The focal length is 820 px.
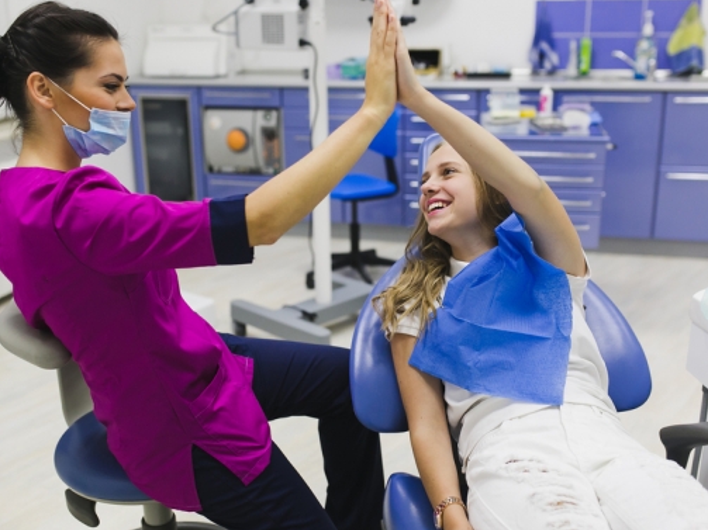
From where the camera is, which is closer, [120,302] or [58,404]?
[120,302]

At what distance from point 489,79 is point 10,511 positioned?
11.1 feet

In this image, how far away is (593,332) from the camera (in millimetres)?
1638

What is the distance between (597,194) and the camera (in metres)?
3.71

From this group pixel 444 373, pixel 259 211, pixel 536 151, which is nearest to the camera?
pixel 259 211

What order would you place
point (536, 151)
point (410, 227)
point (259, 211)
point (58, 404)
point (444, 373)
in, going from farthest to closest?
point (410, 227)
point (536, 151)
point (58, 404)
point (444, 373)
point (259, 211)

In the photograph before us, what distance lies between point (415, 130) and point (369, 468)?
3143mm

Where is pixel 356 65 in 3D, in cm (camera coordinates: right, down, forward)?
(2, -120, 493)

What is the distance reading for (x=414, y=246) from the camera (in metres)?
1.76

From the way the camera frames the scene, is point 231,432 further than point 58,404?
No

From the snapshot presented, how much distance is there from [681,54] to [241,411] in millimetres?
4039

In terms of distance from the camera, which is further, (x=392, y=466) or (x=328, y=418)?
(x=392, y=466)

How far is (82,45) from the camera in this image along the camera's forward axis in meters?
1.36

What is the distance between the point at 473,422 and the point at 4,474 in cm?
167

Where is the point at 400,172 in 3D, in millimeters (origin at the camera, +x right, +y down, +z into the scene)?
(274, -547, 4834)

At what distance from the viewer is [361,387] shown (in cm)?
153

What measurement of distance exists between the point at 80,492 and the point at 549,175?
2873 millimetres

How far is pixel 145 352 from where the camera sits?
135 centimetres

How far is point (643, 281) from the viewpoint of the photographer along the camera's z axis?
4.19 metres

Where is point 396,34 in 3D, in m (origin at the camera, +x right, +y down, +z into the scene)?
(0.07, -0.40, 1.41)

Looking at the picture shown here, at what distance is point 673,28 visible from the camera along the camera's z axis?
187 inches

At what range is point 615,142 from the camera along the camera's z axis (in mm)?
4523

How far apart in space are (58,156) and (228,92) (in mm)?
3695
